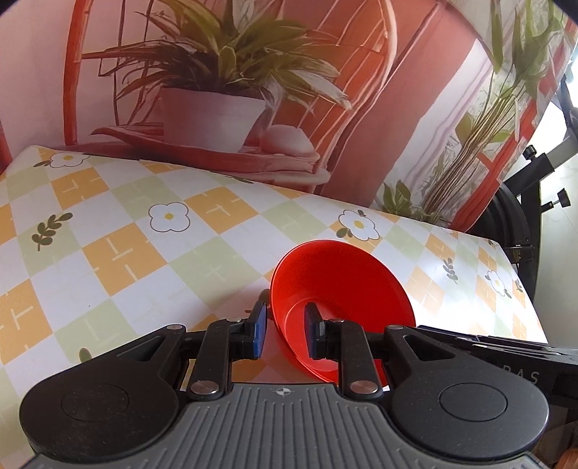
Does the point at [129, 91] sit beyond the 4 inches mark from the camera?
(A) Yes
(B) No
A
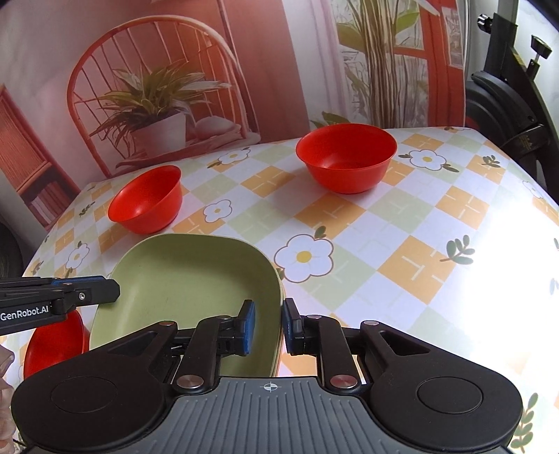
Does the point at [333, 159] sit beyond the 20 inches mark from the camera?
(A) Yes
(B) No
B
